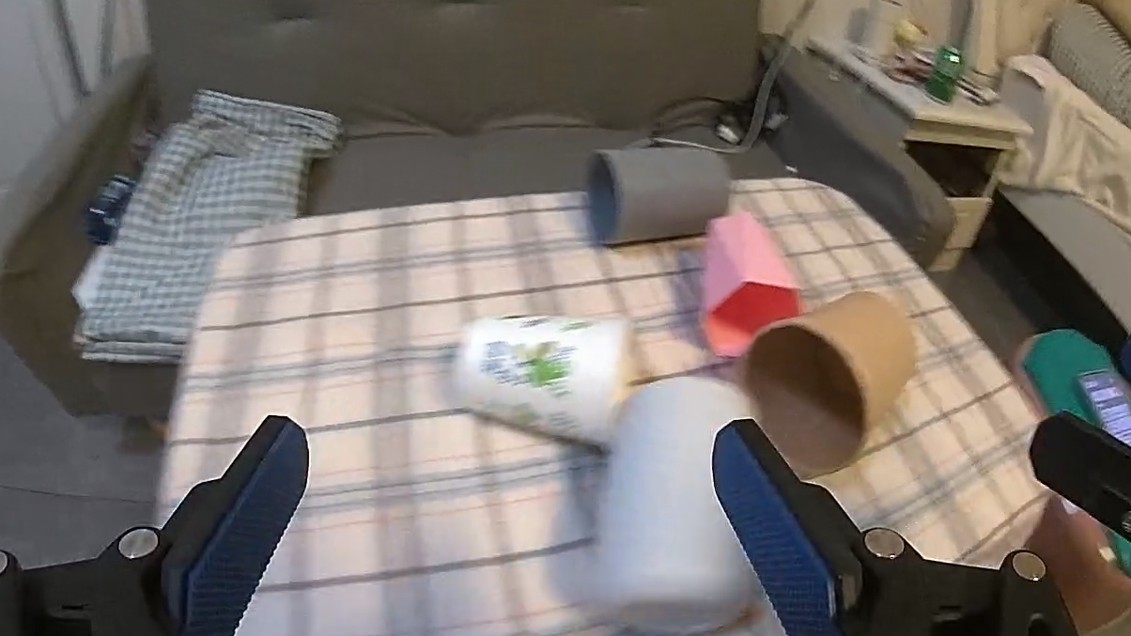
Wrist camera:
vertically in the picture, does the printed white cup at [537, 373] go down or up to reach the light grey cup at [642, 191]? up
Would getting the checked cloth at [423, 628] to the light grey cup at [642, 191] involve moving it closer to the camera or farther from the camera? farther
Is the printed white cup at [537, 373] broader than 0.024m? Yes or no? yes
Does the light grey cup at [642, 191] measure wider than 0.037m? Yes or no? yes
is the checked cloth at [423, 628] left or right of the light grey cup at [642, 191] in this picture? left
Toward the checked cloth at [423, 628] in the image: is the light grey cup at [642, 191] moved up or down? down
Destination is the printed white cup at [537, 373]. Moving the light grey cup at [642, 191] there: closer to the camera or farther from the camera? closer
